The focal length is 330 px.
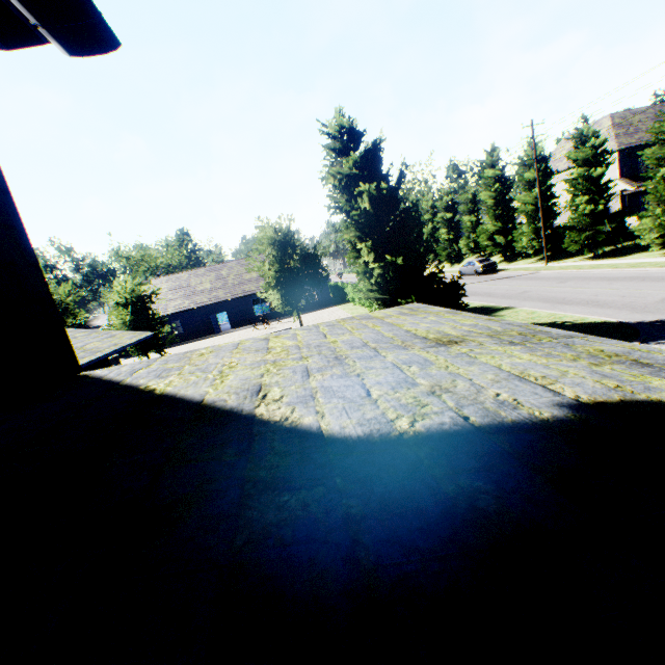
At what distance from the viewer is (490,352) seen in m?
3.17

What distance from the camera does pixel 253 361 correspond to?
10.4ft

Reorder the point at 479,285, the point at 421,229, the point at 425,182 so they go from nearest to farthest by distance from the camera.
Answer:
the point at 421,229 → the point at 479,285 → the point at 425,182

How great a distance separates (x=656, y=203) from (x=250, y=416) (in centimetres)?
3035

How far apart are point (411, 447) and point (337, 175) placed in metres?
13.6

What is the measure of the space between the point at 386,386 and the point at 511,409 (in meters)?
0.79

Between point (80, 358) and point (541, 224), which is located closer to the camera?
point (80, 358)

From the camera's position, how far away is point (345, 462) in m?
1.39

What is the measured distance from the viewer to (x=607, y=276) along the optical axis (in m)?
19.9

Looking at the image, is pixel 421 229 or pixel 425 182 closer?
pixel 421 229

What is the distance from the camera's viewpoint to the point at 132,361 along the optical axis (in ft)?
106

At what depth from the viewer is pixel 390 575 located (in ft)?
2.85

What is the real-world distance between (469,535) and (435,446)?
52 cm

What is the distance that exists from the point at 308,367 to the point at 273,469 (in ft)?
5.06

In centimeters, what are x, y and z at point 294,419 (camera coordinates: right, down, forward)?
(-21, 48, 184)

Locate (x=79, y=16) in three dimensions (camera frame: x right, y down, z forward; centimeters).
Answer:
(-211, -264, 278)

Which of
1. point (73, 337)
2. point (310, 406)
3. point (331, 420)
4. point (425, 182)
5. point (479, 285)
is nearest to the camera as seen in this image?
point (331, 420)

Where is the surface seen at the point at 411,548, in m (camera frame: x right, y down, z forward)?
(0.23, 0.62, 0.95)

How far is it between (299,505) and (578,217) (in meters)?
33.6

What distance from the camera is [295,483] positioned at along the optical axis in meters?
1.27

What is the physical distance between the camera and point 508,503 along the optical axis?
112 cm

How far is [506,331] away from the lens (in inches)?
165
